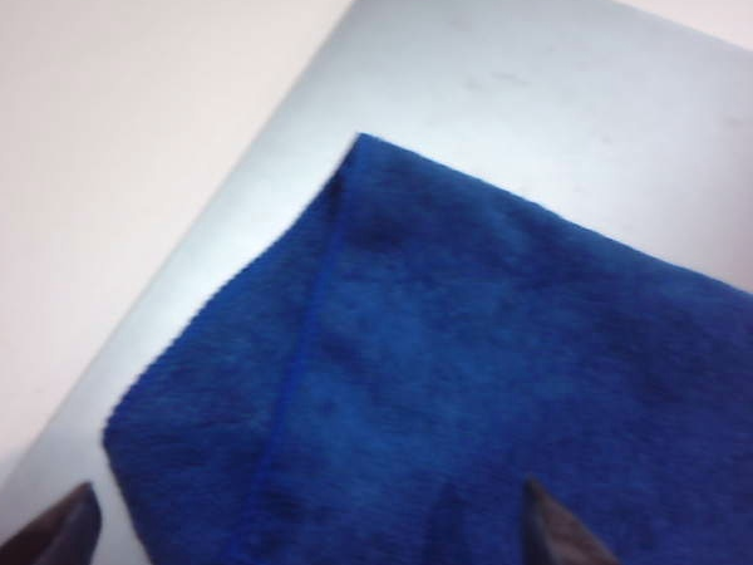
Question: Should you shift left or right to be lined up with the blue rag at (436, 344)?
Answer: right

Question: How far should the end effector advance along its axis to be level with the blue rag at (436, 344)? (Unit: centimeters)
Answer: 6.6 cm

